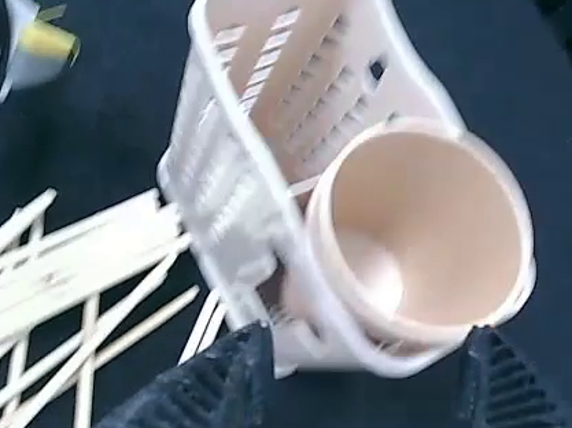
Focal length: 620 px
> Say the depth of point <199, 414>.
about 10.2 cm
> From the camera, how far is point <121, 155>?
about 35.2 cm
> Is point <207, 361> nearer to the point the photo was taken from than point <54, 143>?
yes
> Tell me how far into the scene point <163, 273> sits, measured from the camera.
about 34.2 cm
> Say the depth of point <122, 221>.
about 34.0 cm
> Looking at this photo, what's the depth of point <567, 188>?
about 45.3 cm
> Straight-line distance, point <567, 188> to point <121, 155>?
about 31.5 cm
